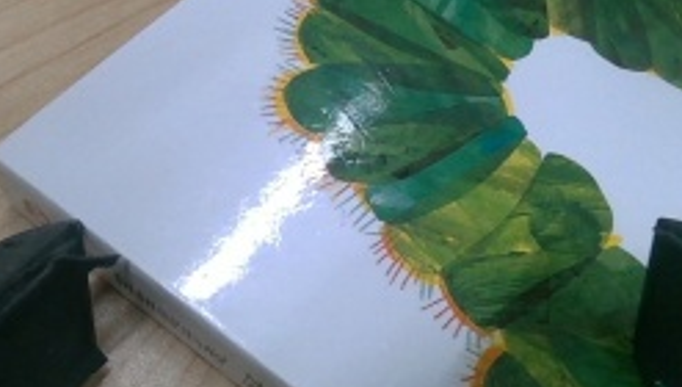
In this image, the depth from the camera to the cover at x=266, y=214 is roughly 0.089 m.
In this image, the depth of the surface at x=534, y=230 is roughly 0.099 m.
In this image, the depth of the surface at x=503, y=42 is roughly 0.126 m.
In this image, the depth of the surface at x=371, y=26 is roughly 0.117 m.
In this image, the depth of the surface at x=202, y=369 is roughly 0.100 m.
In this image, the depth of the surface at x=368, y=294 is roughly 0.086 m.
